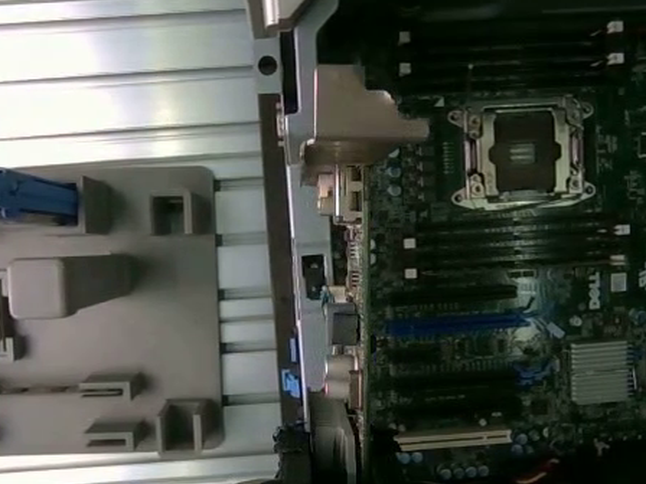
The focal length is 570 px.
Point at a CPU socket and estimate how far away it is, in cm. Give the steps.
Location: (524, 143)
Edge pixels: (465, 156), (582, 150)
Size in the image = sqrt((582 - 465)^2 + (156 - 150)^2) = 117 px
Actual size: about 8.2 cm
Distance from the camera = focal length * actual size / size in the image = 570 * 8.2 / 117 = 39.9 cm
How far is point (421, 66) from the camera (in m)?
0.381
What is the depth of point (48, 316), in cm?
27.1
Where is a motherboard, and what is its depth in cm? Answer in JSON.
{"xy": [540, 239], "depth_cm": 39.7}
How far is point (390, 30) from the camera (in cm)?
38.1
